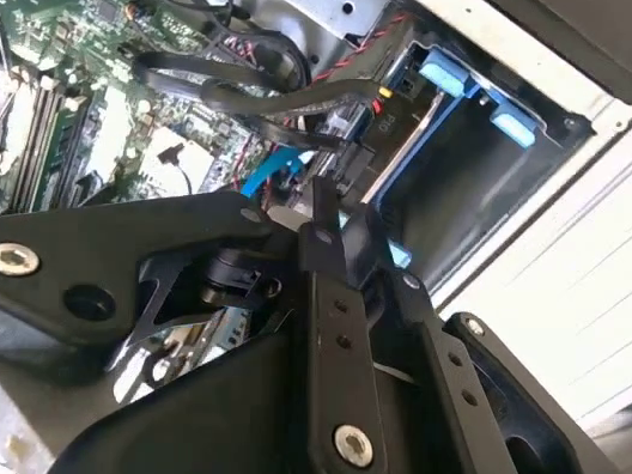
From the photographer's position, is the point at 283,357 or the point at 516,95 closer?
the point at 283,357

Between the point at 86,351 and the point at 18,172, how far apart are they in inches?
14.95

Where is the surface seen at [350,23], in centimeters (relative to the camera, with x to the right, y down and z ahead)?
(1.5, -9.7, 21.2)

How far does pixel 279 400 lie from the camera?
0.257ft

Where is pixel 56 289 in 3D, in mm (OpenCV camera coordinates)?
(-39, 8, 71)

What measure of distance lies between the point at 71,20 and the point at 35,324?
32.2cm

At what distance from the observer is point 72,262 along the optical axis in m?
0.077

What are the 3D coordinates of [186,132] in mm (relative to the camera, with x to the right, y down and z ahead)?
(-93, -75, 341)

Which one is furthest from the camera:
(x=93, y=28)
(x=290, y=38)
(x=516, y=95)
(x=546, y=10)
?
(x=93, y=28)

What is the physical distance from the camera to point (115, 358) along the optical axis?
7.3 cm

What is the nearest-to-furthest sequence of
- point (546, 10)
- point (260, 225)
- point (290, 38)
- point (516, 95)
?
point (260, 225)
point (546, 10)
point (516, 95)
point (290, 38)

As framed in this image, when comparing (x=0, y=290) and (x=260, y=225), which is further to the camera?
(x=260, y=225)

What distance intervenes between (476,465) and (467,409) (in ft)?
0.039

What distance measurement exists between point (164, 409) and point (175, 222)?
42mm

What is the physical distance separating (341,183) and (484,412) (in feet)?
0.414

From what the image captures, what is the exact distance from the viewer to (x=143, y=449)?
2.42 inches

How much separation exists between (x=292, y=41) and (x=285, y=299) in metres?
0.233

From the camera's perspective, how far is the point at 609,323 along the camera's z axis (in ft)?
1.241

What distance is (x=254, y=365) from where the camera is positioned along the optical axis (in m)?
0.082

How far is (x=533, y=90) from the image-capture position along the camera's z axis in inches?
6.26

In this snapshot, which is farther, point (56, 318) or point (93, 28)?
point (93, 28)

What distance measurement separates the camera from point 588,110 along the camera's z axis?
14.8cm

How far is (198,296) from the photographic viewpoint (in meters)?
0.107
